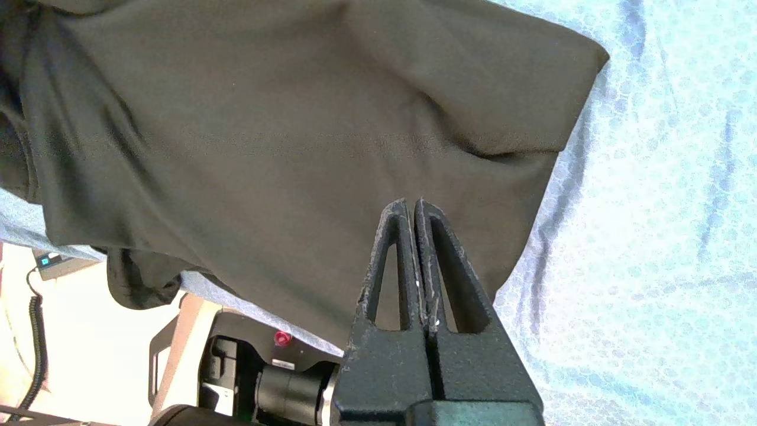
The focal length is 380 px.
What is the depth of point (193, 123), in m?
0.225
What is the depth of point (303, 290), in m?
0.234
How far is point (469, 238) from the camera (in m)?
0.202
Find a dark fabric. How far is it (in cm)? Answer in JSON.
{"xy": [238, 120], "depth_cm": 21.8}
